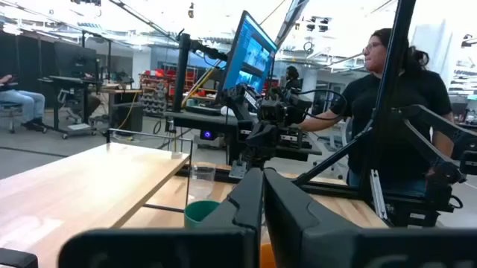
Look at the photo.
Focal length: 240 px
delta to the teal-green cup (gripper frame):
85 millimeters left / 215 millimeters down / 267 millimeters forward
